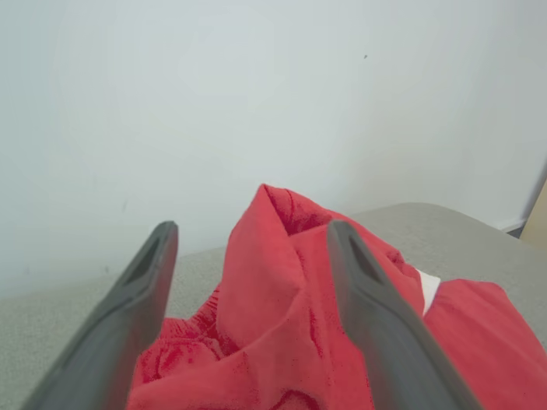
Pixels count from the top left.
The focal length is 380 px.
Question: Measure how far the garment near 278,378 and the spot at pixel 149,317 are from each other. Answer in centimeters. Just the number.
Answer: 6.2

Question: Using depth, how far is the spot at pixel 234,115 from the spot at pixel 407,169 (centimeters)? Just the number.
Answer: 43.7

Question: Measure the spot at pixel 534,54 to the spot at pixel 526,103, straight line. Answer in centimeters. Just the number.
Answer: 12.2

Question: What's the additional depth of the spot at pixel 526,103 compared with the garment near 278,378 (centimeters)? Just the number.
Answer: 85.4

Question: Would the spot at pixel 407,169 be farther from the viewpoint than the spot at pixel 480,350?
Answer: Yes

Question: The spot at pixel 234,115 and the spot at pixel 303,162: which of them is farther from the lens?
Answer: spot at pixel 303,162

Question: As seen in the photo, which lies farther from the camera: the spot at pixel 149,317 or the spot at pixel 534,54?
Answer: spot at pixel 534,54

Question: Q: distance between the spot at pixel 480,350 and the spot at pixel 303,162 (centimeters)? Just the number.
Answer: 43.6

